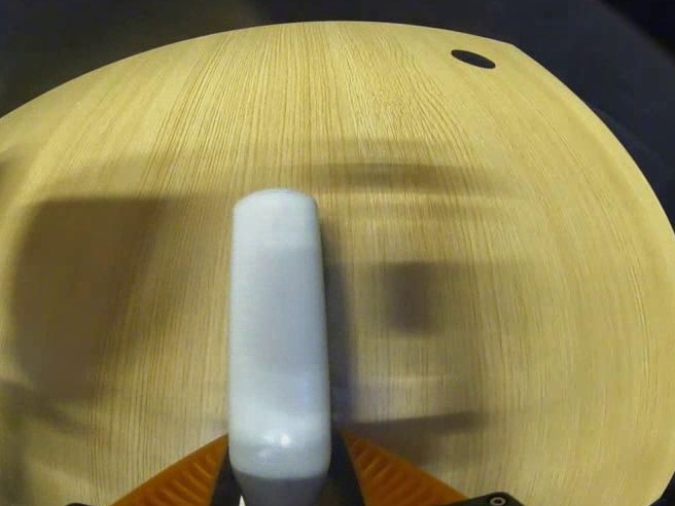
Of pixel (x=190, y=248) and pixel (x=370, y=356), the shallower in depth is pixel (x=370, y=356).
The distance between the camera and pixel (x=385, y=488) comes out to 8.0cm.
The camera sees pixel (x=347, y=342) at a depth of 14.6cm.
The z-distance from the camera to pixel (x=253, y=201) is 12.8cm.
The distance between the lens and pixel (x=129, y=79) is 28.3cm.
